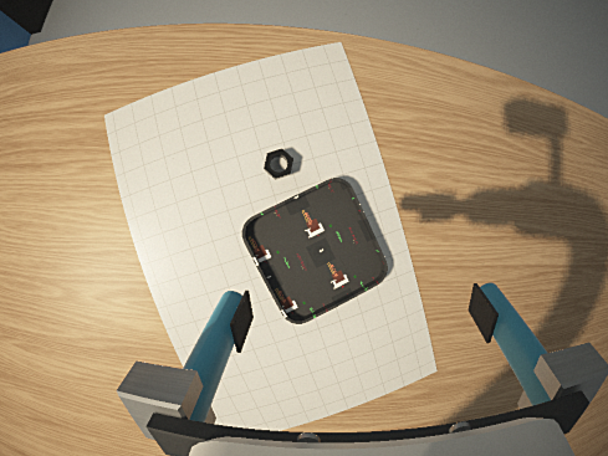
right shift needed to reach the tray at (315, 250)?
no
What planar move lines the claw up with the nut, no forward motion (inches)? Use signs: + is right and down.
-2.5, -1.3
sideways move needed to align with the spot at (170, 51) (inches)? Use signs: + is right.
-7.4
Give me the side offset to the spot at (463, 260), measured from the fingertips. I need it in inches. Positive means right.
5.4
